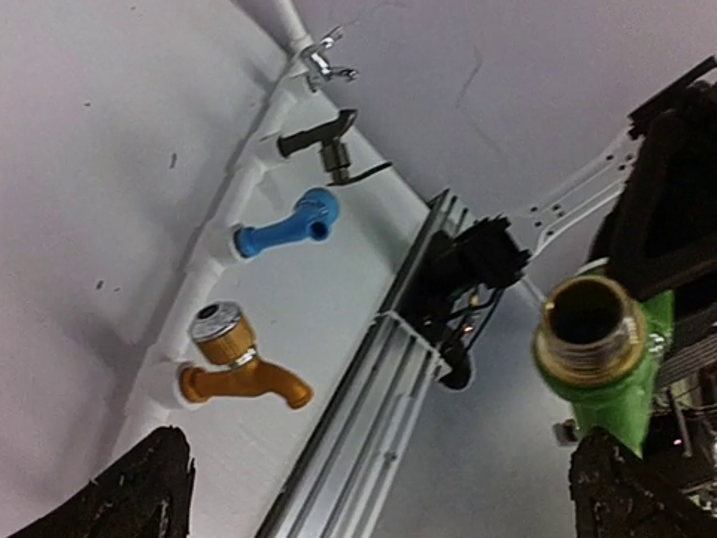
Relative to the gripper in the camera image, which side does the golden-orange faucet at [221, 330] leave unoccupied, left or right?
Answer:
Right
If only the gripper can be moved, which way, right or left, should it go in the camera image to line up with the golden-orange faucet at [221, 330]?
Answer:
Left
